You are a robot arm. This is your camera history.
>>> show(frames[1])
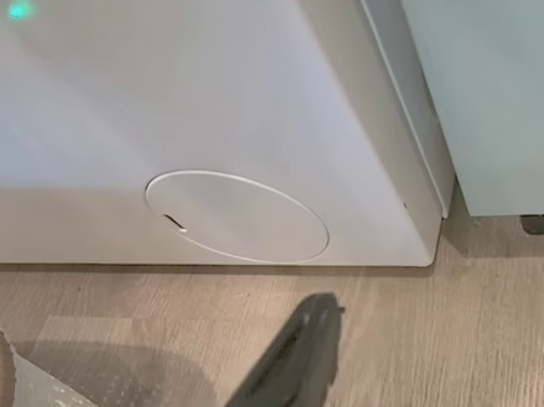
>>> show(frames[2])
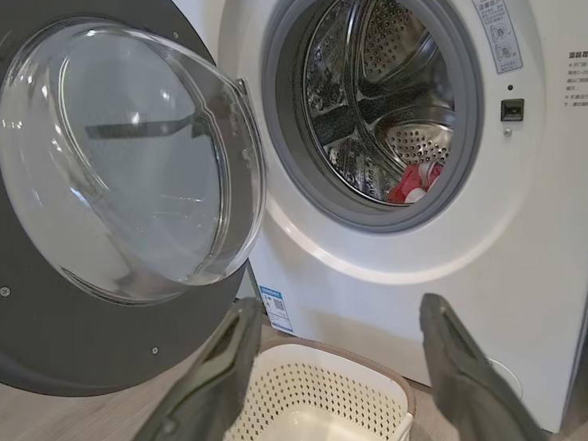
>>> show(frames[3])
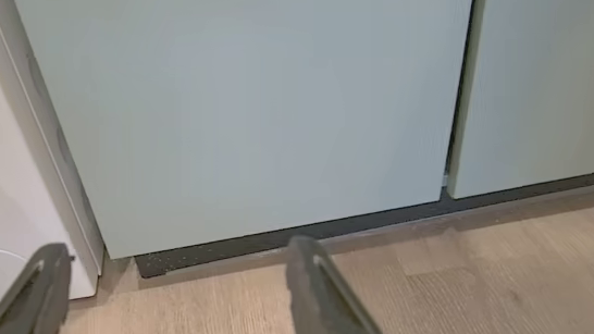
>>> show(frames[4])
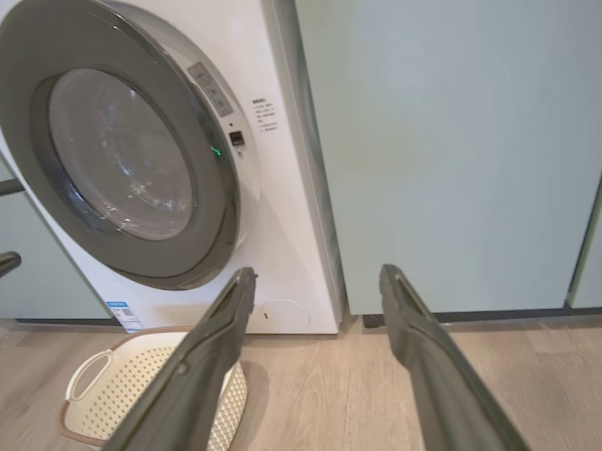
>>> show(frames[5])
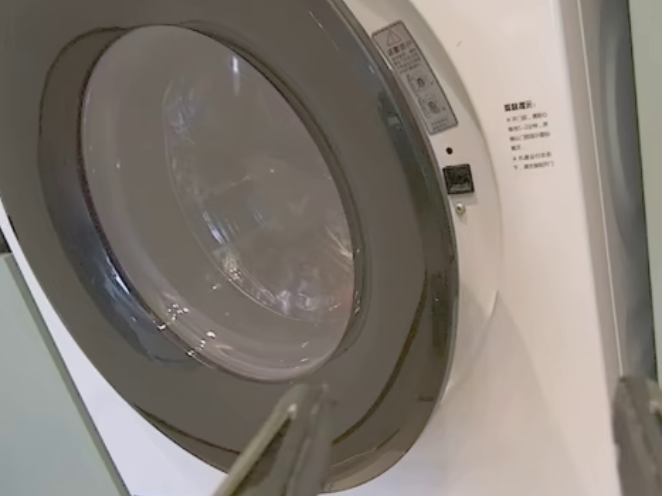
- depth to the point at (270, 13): 0.481 m
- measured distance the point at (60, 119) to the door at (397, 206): 0.353 m
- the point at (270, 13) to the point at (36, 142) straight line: 0.307 m
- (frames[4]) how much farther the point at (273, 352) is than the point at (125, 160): 0.129 m
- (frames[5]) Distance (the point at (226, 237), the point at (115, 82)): 0.162 m
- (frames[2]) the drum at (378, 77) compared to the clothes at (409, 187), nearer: the clothes
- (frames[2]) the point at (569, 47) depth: 0.321 m
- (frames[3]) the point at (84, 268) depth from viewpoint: 0.629 m
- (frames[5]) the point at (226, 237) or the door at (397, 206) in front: the door at (397, 206)
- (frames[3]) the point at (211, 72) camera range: 0.510 m
